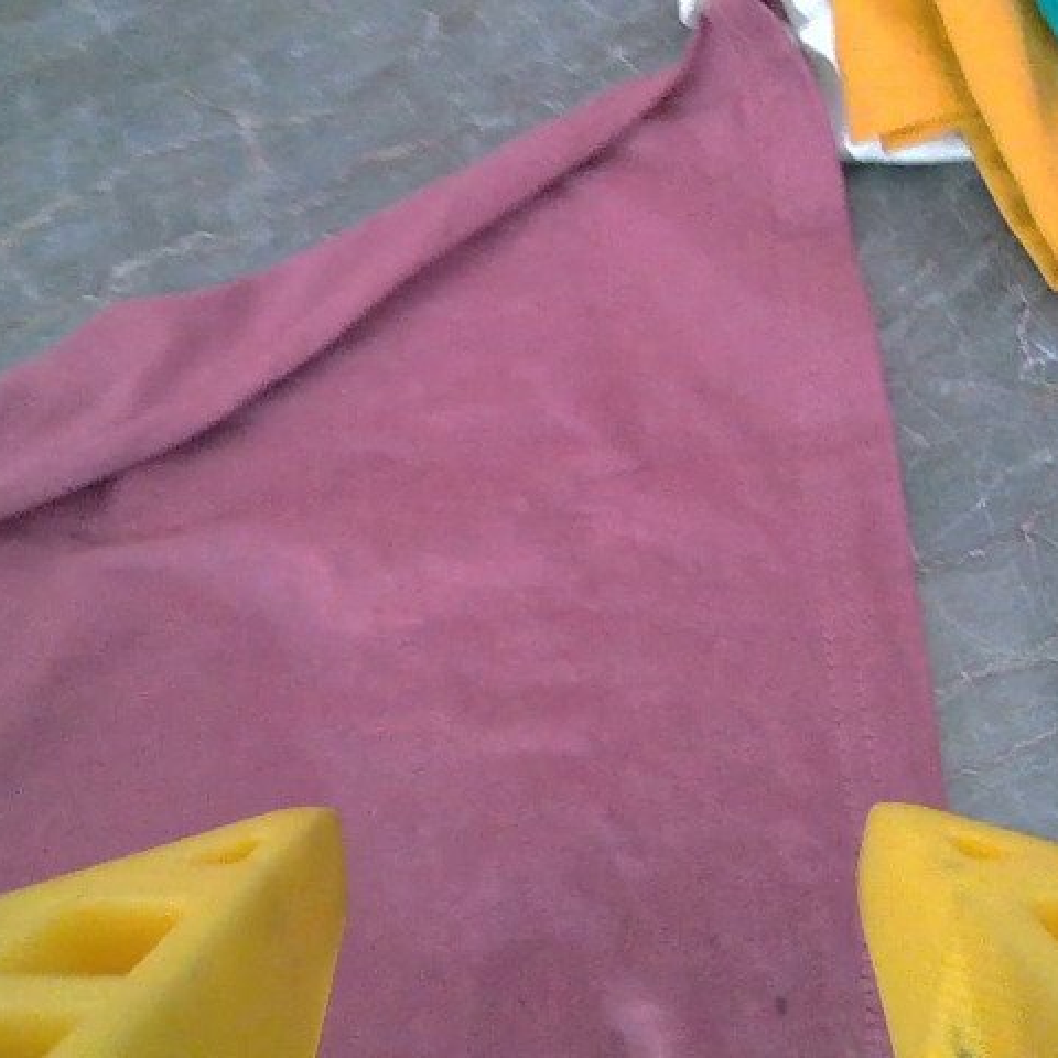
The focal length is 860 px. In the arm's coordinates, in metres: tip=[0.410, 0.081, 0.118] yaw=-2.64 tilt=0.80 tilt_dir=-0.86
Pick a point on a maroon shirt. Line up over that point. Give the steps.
Maroon shirt: at (501, 552)
Where the gripper would land: (695, 830)
Offset right in the image ≈ -0.046 m
Offset up in the image ≈ 0.066 m
Image right, in the arm's axes = (cos(yaw), sin(yaw)) = (cos(-2.64), sin(-2.64)) = (-0.877, -0.481)
Image up, in the arm's axes = (-sin(yaw), cos(yaw)) = (0.481, -0.877)
Move = offset right × image right + offset up × image up = -0.046 × (-0.877, -0.481) + 0.066 × (0.481, -0.877) = (0.072, -0.036) m
Goal = tip + move = (0.410, 0.081) + (0.072, -0.036) = (0.482, 0.045) m
Distance to move = √(0.072² + (-0.036)²) = 0.080 m
Lined up before the move (within 0.02 m)? 0.080 ≥ 0.02, so no
